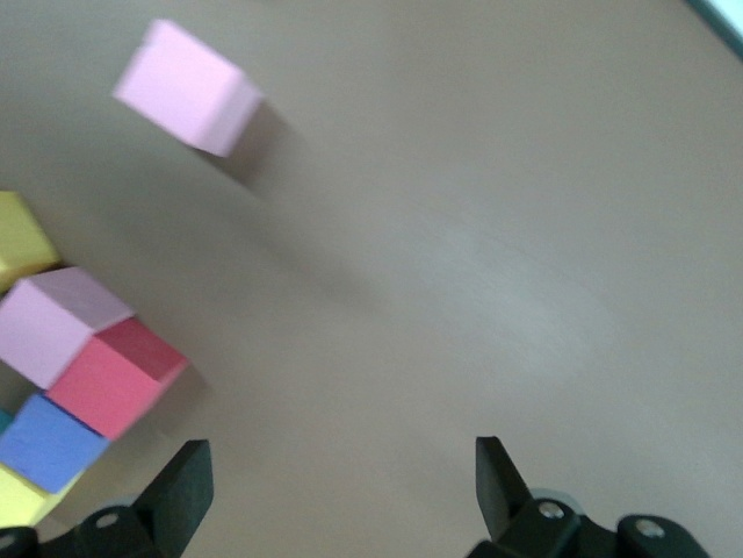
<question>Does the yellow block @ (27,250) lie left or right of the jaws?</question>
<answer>left</answer>
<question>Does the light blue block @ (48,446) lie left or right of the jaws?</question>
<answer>left</answer>
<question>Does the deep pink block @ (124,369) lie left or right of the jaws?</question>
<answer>left</answer>
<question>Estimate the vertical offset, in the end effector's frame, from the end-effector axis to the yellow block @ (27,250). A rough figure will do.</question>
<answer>up: 6 centimetres</answer>
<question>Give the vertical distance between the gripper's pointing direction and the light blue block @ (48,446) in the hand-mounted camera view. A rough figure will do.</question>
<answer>down: 8 centimetres</answer>
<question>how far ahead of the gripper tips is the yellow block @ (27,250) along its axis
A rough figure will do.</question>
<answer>19 centimetres</answer>
